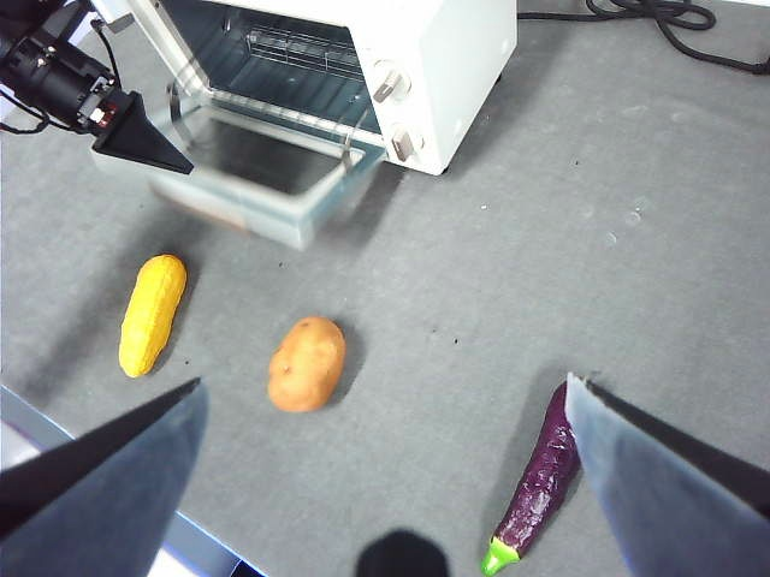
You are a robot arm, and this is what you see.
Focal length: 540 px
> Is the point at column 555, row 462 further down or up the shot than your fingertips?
Down.
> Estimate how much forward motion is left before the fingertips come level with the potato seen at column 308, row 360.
12.1in.
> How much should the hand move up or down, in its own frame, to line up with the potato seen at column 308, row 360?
6.3in down.
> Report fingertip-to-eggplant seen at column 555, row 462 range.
13.1in.
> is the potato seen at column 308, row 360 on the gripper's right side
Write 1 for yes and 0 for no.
0
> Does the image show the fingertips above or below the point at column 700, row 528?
Above.
